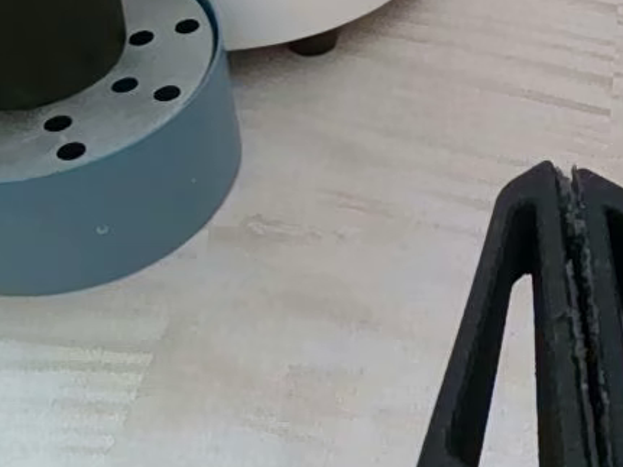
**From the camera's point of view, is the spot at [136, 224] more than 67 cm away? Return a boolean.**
False

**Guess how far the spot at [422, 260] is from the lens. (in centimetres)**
30.8 cm.

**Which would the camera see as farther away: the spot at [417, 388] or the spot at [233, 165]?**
The spot at [233, 165].

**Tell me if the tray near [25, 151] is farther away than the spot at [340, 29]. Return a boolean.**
False

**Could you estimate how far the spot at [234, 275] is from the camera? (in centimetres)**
31.0 cm.

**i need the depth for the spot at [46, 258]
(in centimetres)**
29.8 cm.

